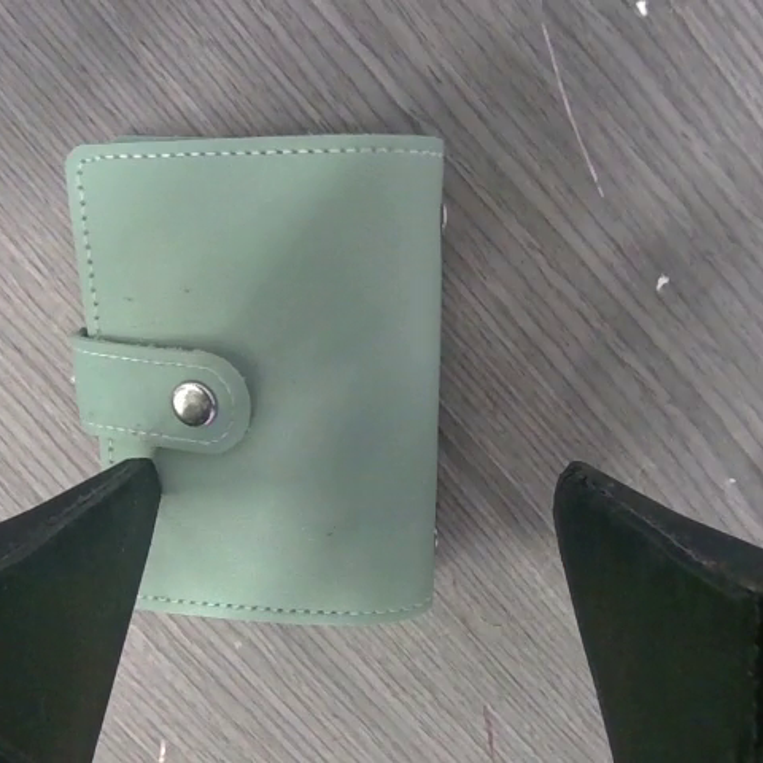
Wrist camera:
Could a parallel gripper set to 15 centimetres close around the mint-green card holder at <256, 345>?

Yes

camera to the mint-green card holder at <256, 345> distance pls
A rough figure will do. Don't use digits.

Fourteen centimetres

